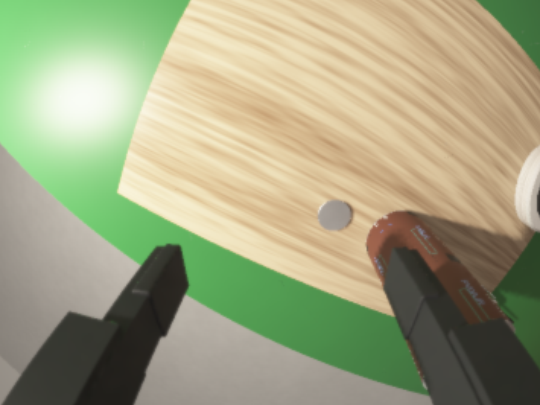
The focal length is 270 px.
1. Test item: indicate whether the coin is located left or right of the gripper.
right
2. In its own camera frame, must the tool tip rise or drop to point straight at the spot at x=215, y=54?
up
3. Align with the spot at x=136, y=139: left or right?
left
